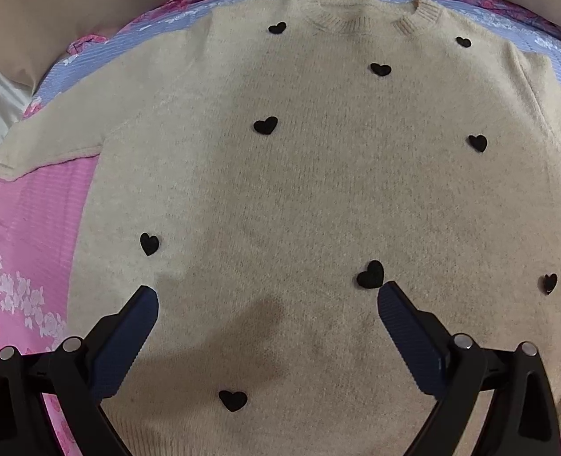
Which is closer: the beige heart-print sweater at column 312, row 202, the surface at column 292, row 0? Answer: beige heart-print sweater at column 312, row 202
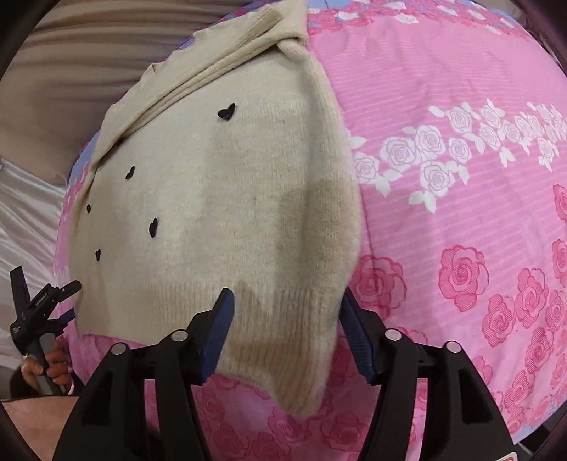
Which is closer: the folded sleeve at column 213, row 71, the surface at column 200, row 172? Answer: surface at column 200, row 172
